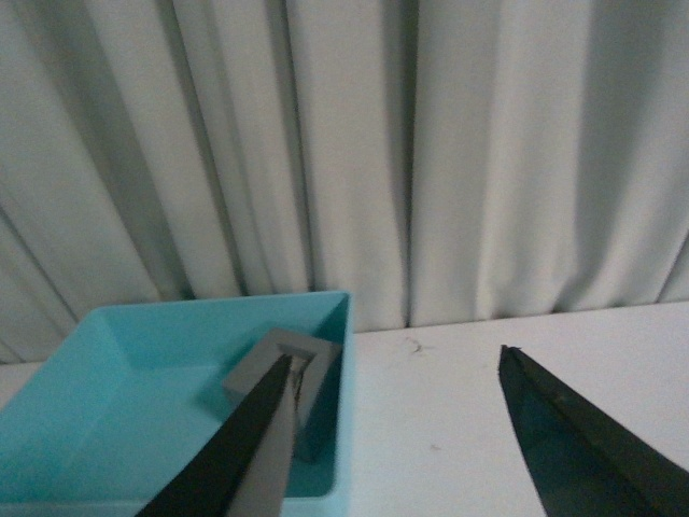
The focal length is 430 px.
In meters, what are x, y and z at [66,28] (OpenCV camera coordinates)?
(-0.249, -0.209, 0.378)

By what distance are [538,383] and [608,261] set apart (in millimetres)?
512

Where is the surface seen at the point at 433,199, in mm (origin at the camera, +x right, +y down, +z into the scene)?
(92, -67, 448)

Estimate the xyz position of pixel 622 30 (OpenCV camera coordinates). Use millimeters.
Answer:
(245, -206, 376)

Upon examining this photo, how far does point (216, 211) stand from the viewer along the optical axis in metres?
0.472

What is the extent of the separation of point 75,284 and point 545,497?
56.3 cm

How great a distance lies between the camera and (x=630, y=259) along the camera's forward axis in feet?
1.681

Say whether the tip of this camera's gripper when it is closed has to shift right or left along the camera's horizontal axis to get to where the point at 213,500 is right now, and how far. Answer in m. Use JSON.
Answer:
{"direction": "left", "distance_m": 0.026}

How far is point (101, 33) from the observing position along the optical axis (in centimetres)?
35.0

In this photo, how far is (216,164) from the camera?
429mm

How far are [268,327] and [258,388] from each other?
435 millimetres

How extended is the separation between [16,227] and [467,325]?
1.785 feet

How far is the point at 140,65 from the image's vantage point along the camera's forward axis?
370 mm

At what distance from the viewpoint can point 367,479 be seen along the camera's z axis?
403 millimetres

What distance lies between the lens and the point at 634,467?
2.48 inches

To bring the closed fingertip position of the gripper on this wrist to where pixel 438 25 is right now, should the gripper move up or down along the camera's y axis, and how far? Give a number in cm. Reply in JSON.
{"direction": "up", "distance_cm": 21.7}

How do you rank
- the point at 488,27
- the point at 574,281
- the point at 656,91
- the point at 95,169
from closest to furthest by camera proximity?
1. the point at 488,27
2. the point at 656,91
3. the point at 95,169
4. the point at 574,281

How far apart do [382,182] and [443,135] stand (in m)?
0.082

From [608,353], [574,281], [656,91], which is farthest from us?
[574,281]

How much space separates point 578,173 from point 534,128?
82 mm

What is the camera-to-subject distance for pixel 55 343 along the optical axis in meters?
0.583

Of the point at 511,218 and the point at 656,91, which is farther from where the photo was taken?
the point at 511,218

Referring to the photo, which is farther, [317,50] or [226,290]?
[226,290]

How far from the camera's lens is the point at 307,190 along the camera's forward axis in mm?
454

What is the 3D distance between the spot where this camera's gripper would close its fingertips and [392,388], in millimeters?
412

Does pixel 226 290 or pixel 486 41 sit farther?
pixel 226 290

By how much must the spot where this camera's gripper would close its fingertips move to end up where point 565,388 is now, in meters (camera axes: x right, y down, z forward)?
(0.034, 0.001, -0.019)
